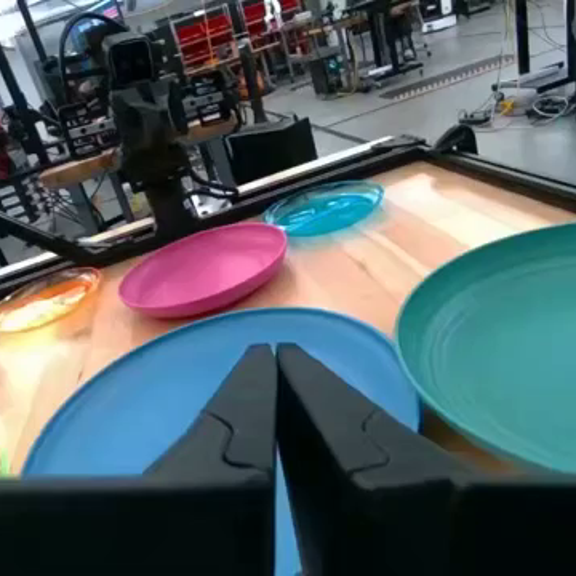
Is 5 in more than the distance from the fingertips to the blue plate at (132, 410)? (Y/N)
N
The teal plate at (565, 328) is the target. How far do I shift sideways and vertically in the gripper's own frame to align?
right by 8.4 in, then down by 3.4 in
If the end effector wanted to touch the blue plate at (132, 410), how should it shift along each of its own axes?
left by 2.9 in, then down by 6.1 in, then forward by 8.7 in
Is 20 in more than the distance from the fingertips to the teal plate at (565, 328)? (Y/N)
Y
